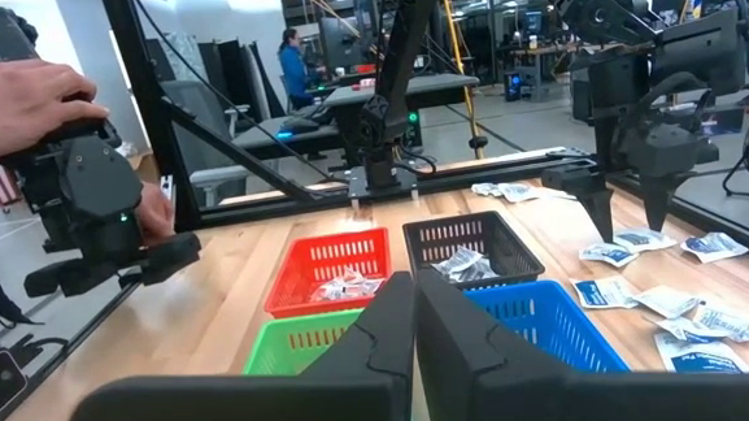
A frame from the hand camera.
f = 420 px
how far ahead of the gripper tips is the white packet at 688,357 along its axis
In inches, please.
6.1 inches forward.
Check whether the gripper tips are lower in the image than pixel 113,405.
No.
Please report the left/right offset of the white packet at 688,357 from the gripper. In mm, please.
218 millimeters to the right, approximately.
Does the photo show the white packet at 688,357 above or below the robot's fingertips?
In the photo, the white packet at 688,357 is below the robot's fingertips.
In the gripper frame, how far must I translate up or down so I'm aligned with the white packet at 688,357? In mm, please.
The gripper should go 150 millimeters down.
